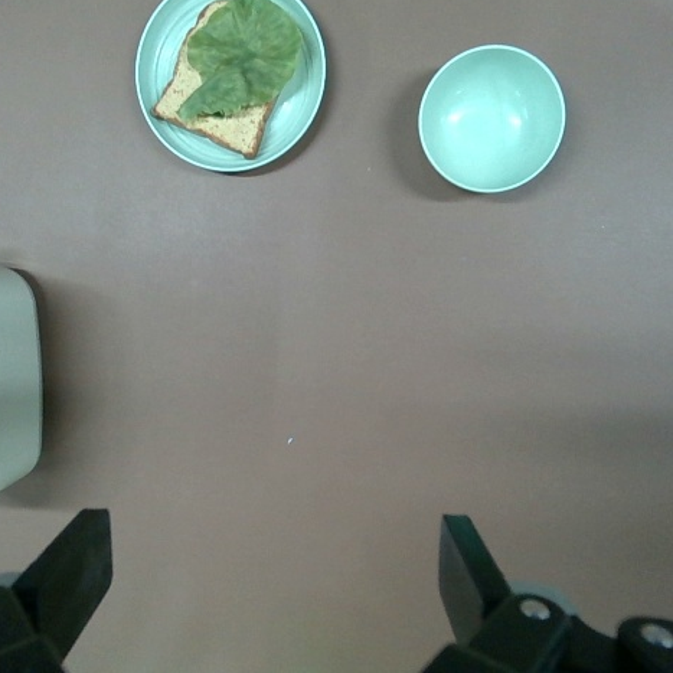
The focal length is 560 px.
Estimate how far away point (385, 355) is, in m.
0.611
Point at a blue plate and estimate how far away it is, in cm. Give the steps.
Position in the image: (173, 18)
Edge pixels: (136, 76), (324, 76)
Apparent size = 324 - 136 = 188 px
True size ≈ 19.7 cm
Distance from the camera = focal length × true size / apparent size = 560 × 19.7 / 188 = 58.7 cm
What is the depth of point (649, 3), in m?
0.547
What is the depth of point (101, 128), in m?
0.609
